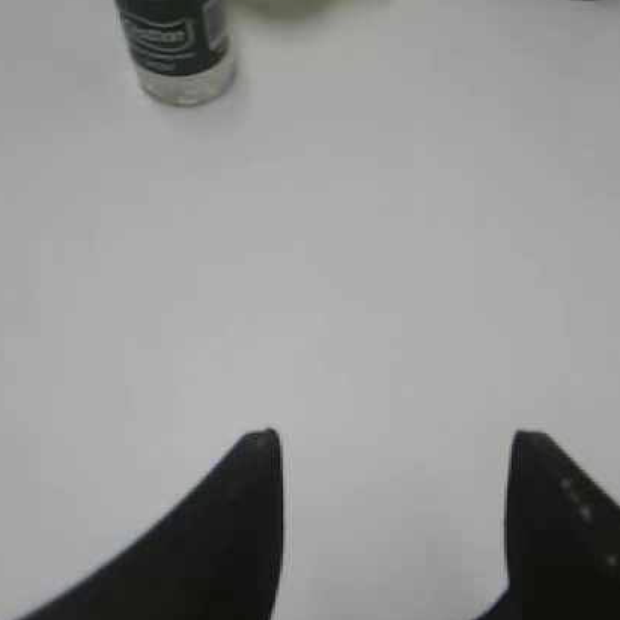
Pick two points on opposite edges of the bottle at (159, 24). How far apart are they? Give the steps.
Physical size ≈ 5.5 cm
Edge pixels: (126, 35), (221, 5)
Size in pixels = √((221 - 126)² + (35 - 5)²) = 100 px
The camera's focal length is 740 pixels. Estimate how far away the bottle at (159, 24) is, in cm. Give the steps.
Distance = focal length × physical size / size in pixels = 740 × 5.5 / 100 = 40.7 cm
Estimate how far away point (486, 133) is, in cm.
48.7
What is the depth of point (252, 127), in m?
0.47
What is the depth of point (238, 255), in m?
0.41
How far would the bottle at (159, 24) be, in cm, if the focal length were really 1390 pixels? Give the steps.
Distance = focal length × physical size / size in pixels = 1390 × 5.5 / 100 = 76.5 cm
